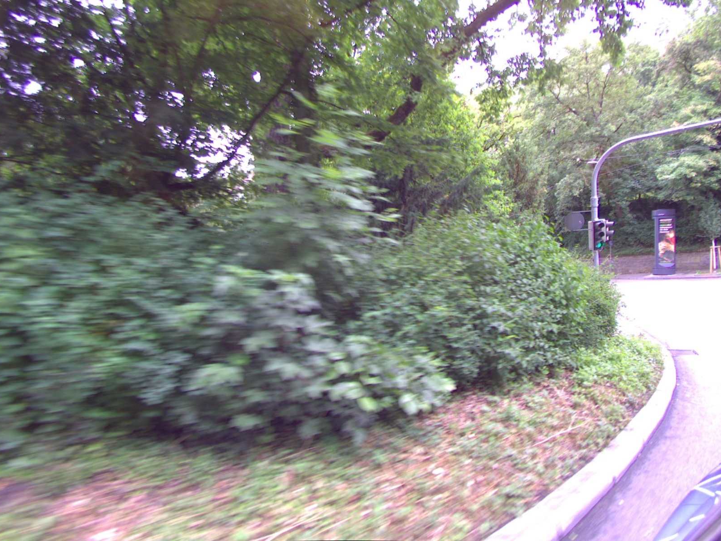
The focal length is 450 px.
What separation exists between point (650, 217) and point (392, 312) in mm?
44875

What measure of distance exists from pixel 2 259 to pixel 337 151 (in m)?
2.34

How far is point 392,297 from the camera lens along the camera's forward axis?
4207mm

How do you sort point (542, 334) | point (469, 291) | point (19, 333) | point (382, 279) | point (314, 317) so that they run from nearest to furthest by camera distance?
point (19, 333) → point (314, 317) → point (382, 279) → point (469, 291) → point (542, 334)

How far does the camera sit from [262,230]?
9.63 feet

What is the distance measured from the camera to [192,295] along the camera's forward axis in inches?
111

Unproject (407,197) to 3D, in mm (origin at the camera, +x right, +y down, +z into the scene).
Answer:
(1158, -1738, 11107)

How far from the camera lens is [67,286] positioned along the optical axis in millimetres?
2683

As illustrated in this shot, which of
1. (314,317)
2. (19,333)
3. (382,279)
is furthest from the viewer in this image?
(382,279)

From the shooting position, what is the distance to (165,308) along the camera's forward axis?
8.93ft

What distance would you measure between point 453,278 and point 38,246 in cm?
345

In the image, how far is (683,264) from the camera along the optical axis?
36664 millimetres

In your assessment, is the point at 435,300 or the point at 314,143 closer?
the point at 314,143

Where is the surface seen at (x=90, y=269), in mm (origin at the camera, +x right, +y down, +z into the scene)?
(-1726, -4, 2815)

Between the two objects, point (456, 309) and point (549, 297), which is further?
point (549, 297)

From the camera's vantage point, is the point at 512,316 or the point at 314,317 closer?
the point at 314,317

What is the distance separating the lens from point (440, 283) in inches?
179

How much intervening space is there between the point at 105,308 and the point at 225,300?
704mm

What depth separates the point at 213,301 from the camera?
281 cm

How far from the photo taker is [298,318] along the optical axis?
13.1ft

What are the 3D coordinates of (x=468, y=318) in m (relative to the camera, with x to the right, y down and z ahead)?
(1.13, 0.48, 4.73)

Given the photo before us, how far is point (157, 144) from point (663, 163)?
38.8 metres

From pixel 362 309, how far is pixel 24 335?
243 centimetres
